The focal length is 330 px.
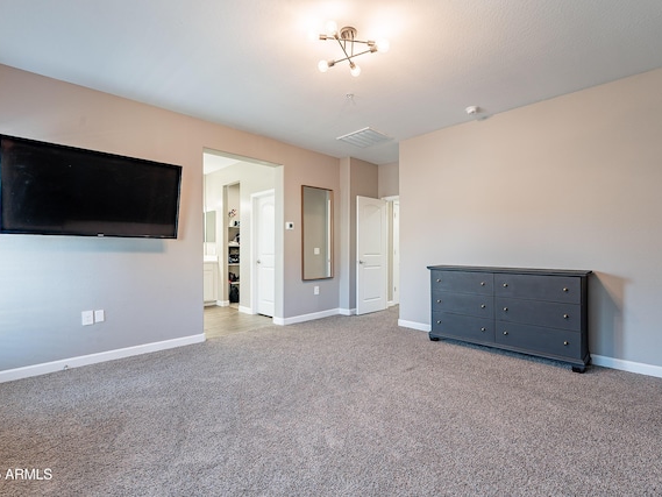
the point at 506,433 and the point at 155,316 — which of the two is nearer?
the point at 506,433

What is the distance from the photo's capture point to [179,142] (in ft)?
12.8

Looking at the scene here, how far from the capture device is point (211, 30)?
244 cm

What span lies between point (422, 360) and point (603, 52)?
3079mm

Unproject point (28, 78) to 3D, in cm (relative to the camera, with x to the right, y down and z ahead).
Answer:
(-268, -151, 304)

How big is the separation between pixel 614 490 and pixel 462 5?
2.84m

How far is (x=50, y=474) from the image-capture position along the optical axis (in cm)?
172

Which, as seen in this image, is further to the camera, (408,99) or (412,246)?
(412,246)

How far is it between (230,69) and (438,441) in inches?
128

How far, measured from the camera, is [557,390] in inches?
102

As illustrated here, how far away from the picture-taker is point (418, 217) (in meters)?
4.62

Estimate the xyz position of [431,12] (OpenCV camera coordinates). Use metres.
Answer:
(0.68, -1.59, 2.22)

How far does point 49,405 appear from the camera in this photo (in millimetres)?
2462

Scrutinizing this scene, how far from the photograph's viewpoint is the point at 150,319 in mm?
3711

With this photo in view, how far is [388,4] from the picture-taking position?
2163 mm

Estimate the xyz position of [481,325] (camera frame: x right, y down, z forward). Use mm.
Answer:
(1659, 847, 3622)

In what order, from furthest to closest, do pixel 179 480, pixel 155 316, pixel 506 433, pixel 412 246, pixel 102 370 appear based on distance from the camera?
pixel 412 246, pixel 155 316, pixel 102 370, pixel 506 433, pixel 179 480

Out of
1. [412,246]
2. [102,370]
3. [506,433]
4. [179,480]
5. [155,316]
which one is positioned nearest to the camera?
[179,480]

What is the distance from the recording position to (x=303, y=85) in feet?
10.6

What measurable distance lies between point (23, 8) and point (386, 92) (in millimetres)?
2805

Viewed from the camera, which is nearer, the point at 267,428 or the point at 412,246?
the point at 267,428

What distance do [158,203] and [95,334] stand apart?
144 centimetres

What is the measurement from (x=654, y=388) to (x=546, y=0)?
3.03m
